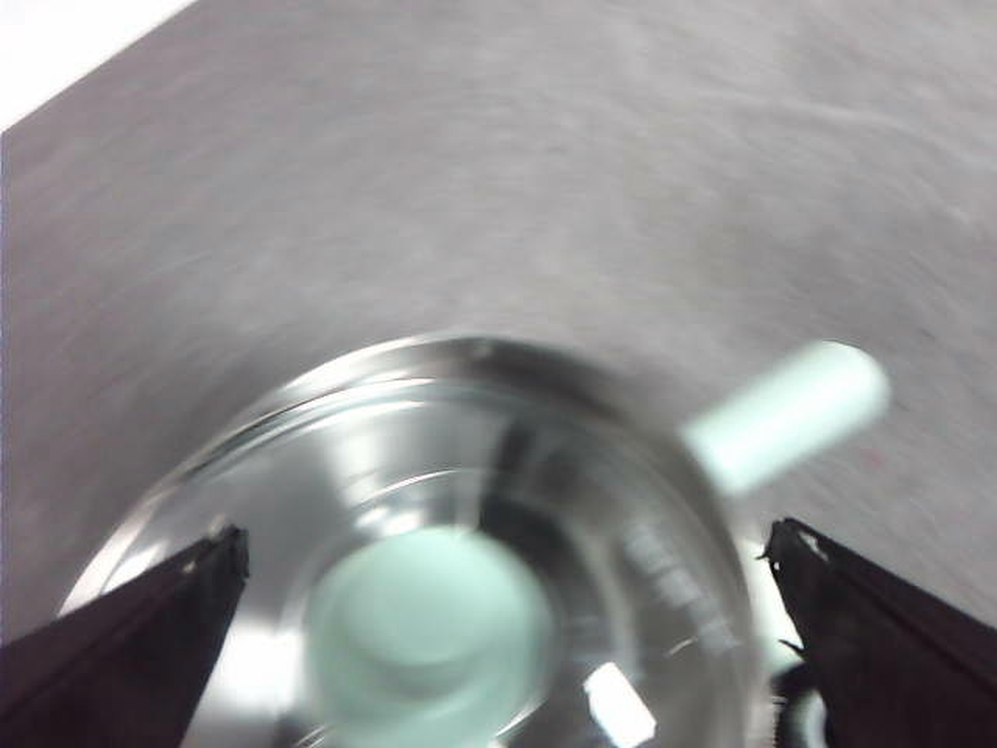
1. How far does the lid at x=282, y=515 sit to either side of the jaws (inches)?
2.6 to the left
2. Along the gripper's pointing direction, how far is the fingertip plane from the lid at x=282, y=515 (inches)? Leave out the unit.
2.7
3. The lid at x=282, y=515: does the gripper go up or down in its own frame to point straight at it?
down
